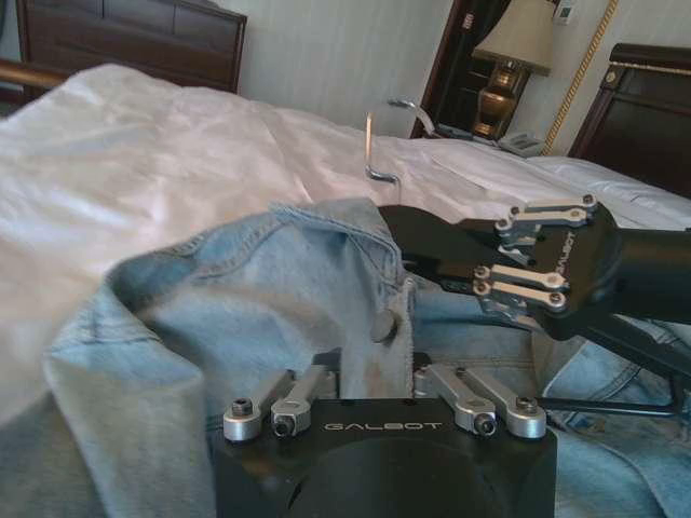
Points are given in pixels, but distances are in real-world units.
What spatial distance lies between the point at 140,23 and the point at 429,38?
85.51 inches

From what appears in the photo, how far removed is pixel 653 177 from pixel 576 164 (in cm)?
36.3

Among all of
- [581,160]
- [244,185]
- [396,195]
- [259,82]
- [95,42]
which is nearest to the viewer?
[244,185]

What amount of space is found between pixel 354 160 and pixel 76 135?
0.592 m

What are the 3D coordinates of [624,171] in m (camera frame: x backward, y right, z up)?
(-1.931, 1.269, 0.424)

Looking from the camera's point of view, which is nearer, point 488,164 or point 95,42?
point 488,164

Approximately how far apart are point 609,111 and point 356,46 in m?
2.014

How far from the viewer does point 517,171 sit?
1.224m

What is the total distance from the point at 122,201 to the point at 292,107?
3139 mm

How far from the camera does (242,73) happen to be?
3170 millimetres

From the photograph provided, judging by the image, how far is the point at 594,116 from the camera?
6.696ft

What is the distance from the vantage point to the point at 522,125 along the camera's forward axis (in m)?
2.565

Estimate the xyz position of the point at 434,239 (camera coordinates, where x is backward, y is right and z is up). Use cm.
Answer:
(-29.9, 6.1, 1.7)

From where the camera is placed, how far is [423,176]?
3.647ft

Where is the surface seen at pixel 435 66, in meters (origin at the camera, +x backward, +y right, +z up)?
(-3.486, 0.728, 1.624)

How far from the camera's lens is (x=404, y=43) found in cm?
342.3

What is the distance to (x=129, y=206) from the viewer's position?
1.568ft

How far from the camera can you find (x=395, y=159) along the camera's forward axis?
4.034ft

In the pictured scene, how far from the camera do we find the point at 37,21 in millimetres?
2276

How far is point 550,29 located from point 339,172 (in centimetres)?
197.9

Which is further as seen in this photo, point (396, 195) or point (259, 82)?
point (259, 82)

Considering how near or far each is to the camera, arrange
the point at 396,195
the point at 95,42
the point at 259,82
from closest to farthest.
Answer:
the point at 396,195, the point at 95,42, the point at 259,82

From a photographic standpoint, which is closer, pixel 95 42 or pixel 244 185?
pixel 244 185
